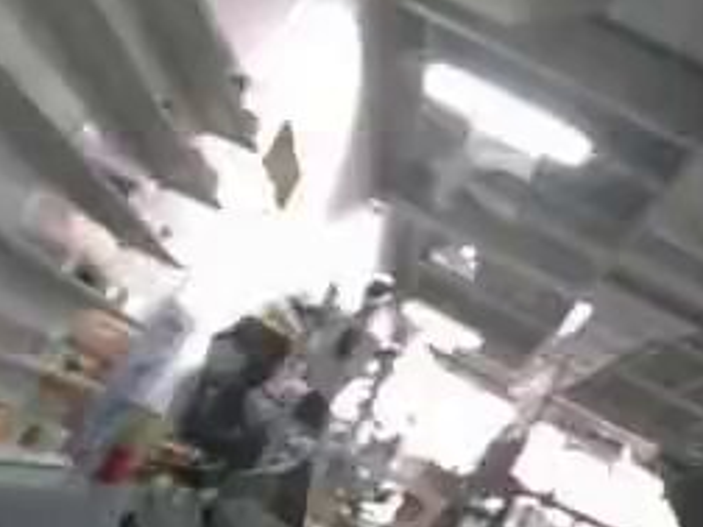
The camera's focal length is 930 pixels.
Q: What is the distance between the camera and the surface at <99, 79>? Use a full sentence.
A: From the look of it, the surface at <99, 79> is 3.07 m from the camera.
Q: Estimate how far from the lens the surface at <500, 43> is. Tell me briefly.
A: The surface at <500, 43> is at a depth of 6.03 m.
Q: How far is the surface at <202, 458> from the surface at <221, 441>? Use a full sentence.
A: The distance from the surface at <202, 458> to the surface at <221, 441> is 0.18 m.
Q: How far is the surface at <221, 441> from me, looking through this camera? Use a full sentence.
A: The surface at <221, 441> has a depth from the camera of 6.12 m.
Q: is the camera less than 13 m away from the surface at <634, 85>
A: Yes.
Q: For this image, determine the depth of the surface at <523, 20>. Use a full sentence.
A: The distance from the camera to the surface at <523, 20> is 5.59 m.
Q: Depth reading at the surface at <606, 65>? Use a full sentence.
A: Measured from the camera, the surface at <606, 65> is 5.77 m away.
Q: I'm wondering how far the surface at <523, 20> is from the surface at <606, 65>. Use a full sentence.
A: A string stretched from the surface at <606, 65> to the surface at <523, 20> would measure 0.65 m.
